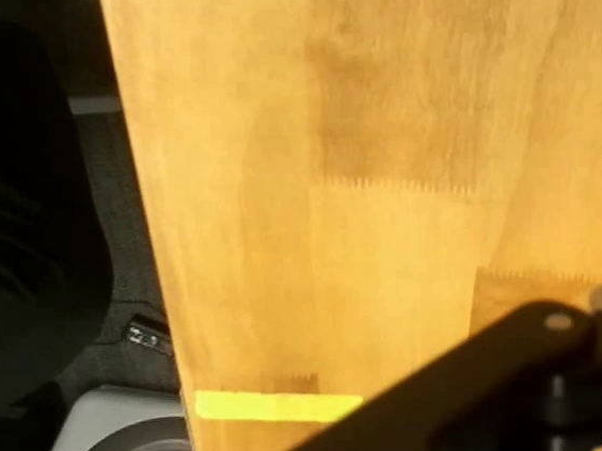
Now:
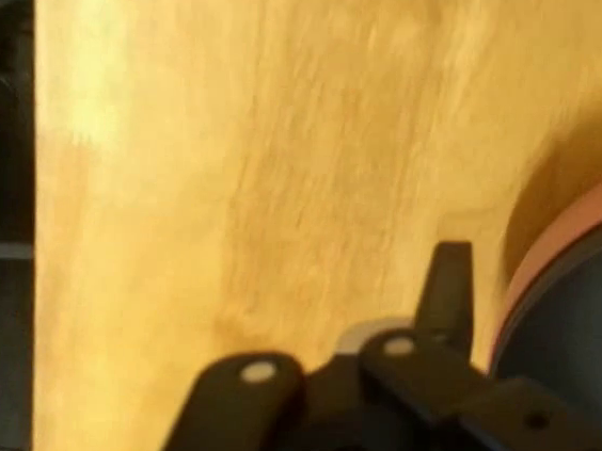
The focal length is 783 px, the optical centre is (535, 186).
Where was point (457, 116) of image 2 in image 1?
out of view
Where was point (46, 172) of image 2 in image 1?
out of view
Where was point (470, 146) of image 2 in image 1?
out of view
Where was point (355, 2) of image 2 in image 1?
out of view
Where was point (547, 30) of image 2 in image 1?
out of view
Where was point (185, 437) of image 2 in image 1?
on the gripper
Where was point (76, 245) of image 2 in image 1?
out of view
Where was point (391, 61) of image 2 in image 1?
out of view
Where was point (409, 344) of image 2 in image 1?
on the gripper
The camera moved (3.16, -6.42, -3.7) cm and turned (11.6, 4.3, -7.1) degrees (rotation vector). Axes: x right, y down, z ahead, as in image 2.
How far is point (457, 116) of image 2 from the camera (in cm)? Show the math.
Same point in image 1: out of view, so can't triangulate
Estimated depth ~ 30.8 cm
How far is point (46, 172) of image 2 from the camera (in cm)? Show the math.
Same point in image 1: out of view, so can't triangulate
Estimated depth ~ 30.8 cm
